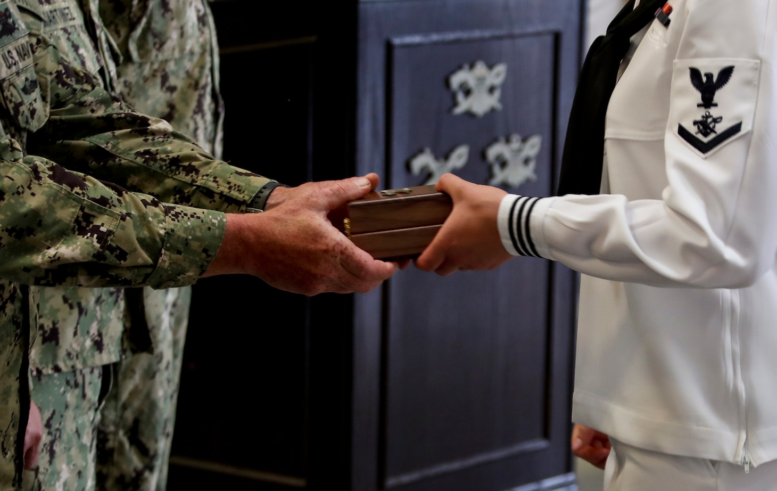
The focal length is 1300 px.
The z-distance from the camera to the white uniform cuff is 4.6 ft.
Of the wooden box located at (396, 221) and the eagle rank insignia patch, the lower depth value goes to the eagle rank insignia patch.
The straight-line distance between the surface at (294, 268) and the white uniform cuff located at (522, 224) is 1.0 ft.
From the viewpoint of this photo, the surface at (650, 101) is 4.6 ft away.
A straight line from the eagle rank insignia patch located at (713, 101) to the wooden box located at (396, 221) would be 1.3 ft long.
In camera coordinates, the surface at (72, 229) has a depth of 4.7 ft.
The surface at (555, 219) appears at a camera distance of 4.5 ft.
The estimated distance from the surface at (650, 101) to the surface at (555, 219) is 0.5 ft.
